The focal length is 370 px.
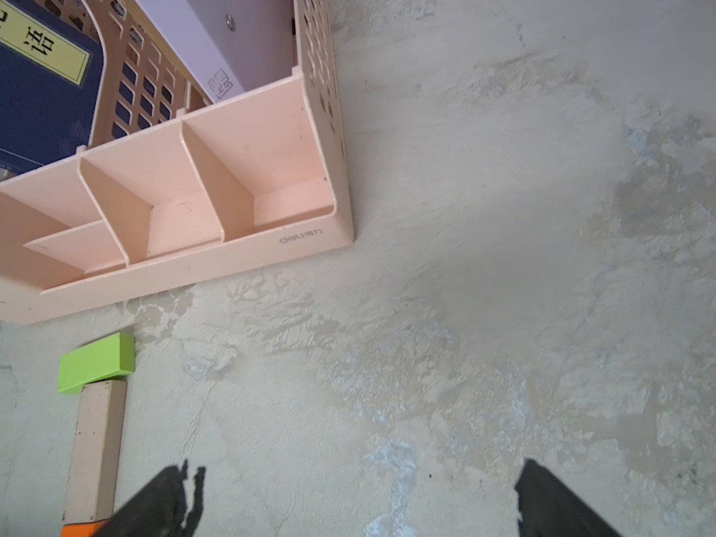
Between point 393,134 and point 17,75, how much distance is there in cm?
29.6

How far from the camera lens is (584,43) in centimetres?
28.9

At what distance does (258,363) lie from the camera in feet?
0.870

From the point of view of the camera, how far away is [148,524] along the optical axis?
0.247 feet

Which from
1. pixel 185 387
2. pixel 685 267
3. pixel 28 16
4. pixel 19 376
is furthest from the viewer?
pixel 19 376

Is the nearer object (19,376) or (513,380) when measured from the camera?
(513,380)

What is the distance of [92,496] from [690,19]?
0.526 meters

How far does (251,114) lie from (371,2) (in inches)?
8.50

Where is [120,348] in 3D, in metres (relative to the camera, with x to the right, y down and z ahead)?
(-0.189, 0.059, 0.286)

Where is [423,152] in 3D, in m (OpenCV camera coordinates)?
(0.051, -0.083, 0.293)

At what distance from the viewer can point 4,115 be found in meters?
0.278

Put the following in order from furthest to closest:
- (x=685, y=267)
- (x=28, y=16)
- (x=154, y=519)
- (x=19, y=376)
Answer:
(x=19, y=376), (x=28, y=16), (x=685, y=267), (x=154, y=519)

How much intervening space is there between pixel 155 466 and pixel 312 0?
0.356 metres

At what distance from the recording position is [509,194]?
0.262 m

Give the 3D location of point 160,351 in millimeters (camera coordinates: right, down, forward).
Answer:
(-160, 63, 292)

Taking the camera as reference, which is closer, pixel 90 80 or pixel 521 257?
pixel 521 257

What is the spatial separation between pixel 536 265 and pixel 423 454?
0.132 m

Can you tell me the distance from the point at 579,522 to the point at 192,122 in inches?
10.17

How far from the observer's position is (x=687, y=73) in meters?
0.259

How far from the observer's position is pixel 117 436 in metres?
0.270

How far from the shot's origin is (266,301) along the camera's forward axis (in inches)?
11.11

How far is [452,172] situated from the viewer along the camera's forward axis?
279 millimetres

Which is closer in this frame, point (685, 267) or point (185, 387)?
point (685, 267)
